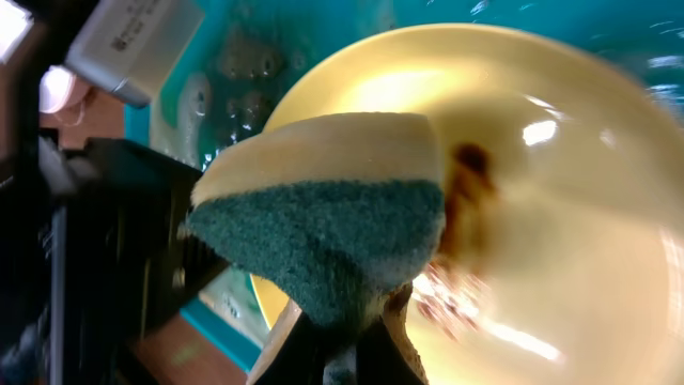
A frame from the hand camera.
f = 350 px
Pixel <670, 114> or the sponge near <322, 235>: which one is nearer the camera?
the sponge near <322, 235>
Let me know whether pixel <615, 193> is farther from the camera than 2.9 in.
yes
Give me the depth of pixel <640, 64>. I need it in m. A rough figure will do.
0.10 m
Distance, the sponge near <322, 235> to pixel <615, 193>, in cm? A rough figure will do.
10 cm
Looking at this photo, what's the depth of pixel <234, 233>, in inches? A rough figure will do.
3 in
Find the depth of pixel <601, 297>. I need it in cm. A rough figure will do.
12 cm
